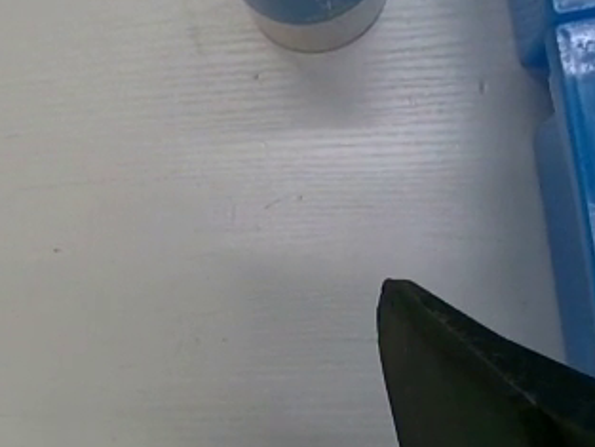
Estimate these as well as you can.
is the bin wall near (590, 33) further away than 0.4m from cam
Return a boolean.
False
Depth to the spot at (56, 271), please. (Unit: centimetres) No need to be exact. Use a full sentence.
In this image, the depth of the spot at (56, 271) is roughly 32cm.
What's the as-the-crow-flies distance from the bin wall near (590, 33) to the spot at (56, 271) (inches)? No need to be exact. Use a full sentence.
The distance of the bin wall near (590, 33) from the spot at (56, 271) is about 9in.
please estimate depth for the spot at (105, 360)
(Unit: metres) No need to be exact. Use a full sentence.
From the lens, the spot at (105, 360) is about 0.32m away.
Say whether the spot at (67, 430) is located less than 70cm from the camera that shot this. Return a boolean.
True
